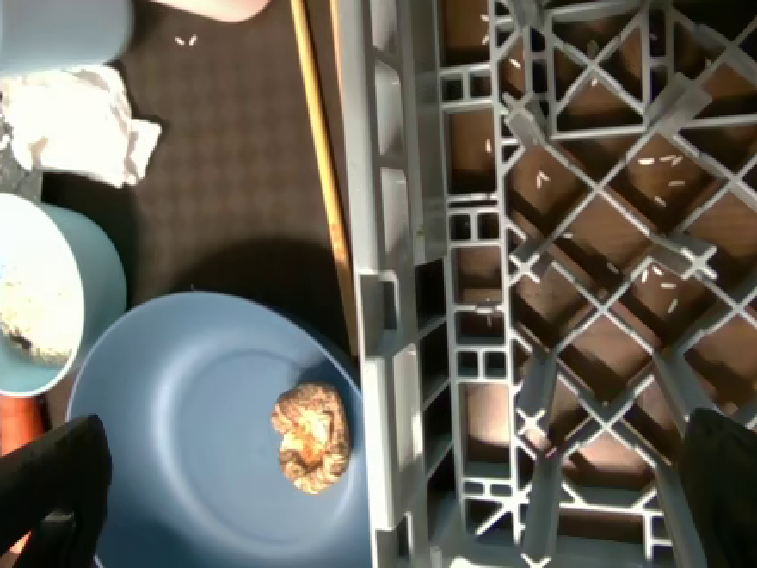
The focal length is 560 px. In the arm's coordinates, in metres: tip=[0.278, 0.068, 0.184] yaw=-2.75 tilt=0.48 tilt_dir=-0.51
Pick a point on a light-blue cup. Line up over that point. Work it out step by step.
Light-blue cup: at (7, 229)
Going straight down, the gripper lands at: (514, 307)
Error right in the picture ≈ -0.305 m
Error up in the picture ≈ 0.035 m
Picture right, in the arm's axes = (cos(yaw), sin(yaw)) = (cos(-2.75), sin(-2.75)) = (-0.924, -0.382)
Picture up, in the arm's axes = (-sin(yaw), cos(yaw)) = (0.382, -0.924)
Move = error right × picture right + error up × picture up = -0.305 × (-0.924, -0.382) + 0.035 × (0.382, -0.924) = (0.295, 0.084) m
New position = tip + move = (0.278, 0.068) + (0.295, 0.084) = (0.573, 0.152) m
Distance to move = √(0.295² + 0.084²) = 0.307 m
Lined up already (within 0.02 m)? 0.307 ≥ 0.02, so no
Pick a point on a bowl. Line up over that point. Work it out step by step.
Bowl: at (190, 369)
Going straight down, the gripper lands at: (514, 307)
Error right in the picture ≈ -0.190 m
Error up in the picture ≈ -0.047 m
Picture right, in the arm's axes = (cos(yaw), sin(yaw)) = (cos(-2.75), sin(-2.75)) = (-0.924, -0.382)
Picture up, in the arm's axes = (-sin(yaw), cos(yaw)) = (0.382, -0.924)
Move = error right × picture right + error up × picture up = -0.190 × (-0.924, -0.382) + (-0.047) × (0.382, -0.924) = (0.158, 0.116) m
New position = tip + move = (0.278, 0.068) + (0.158, 0.116) = (0.436, 0.184) m
Distance to move = √(0.158² + 0.116²) = 0.196 m
Lined up already (within 0.02 m)? 0.196 ≥ 0.02, so no
